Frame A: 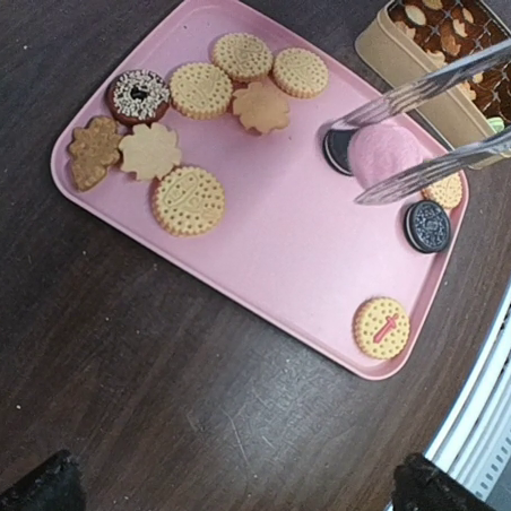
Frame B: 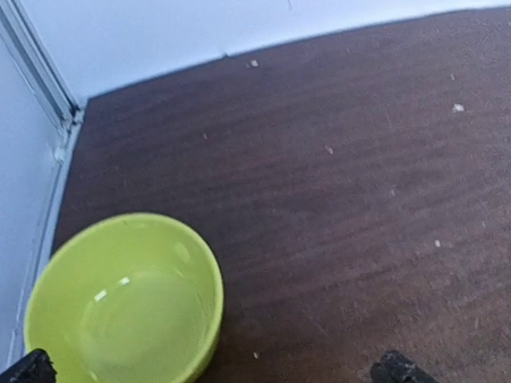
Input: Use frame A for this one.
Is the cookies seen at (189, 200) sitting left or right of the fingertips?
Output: left
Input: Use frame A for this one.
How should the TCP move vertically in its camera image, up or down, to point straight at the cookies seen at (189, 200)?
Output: up
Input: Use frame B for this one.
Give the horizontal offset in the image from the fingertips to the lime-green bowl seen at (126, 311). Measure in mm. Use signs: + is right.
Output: -54
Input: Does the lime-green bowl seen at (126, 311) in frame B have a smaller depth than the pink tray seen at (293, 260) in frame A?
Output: Yes
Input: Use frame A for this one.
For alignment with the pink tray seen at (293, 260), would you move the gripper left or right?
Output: right
